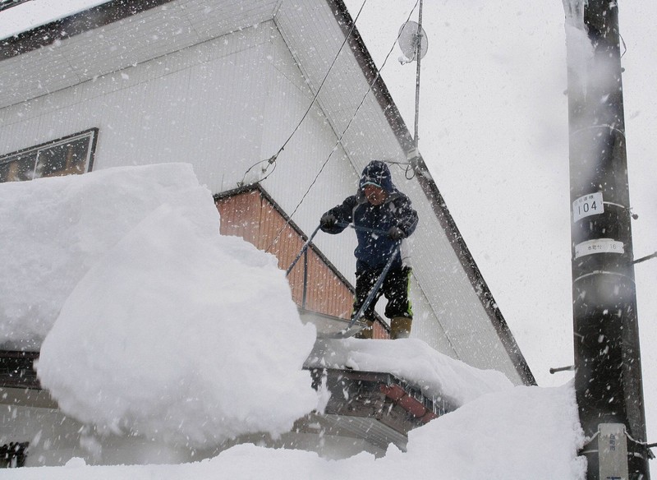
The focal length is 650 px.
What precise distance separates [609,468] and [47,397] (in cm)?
296

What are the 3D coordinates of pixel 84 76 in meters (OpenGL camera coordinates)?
(-3.22, 2.15, -8.58)

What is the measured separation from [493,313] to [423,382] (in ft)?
25.5

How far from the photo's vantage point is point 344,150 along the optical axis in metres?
9.18

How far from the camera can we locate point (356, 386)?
3.60 m

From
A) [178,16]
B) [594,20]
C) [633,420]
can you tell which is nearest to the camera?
[633,420]

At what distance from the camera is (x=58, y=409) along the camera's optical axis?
12.9ft

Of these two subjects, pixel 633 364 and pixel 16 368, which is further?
pixel 16 368

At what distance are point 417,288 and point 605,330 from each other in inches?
328

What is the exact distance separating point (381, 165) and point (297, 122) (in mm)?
2818

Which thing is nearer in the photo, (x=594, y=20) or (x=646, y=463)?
(x=646, y=463)

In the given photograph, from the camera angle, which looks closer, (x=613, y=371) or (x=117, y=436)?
(x=613, y=371)

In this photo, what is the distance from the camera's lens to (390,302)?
5.38 meters

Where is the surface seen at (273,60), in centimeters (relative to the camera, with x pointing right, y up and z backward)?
(-62, 204, -739)

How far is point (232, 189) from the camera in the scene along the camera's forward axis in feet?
22.3

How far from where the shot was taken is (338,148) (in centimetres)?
903

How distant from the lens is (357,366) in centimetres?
387

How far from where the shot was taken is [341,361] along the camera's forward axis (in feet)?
13.0

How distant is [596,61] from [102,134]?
6.53 meters

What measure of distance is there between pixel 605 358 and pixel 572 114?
119 centimetres

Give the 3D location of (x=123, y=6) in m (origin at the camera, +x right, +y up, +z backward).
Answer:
(-2.36, 2.68, -7.47)

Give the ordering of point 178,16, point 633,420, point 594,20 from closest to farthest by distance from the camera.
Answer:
point 633,420, point 594,20, point 178,16

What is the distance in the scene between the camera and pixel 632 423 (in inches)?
106
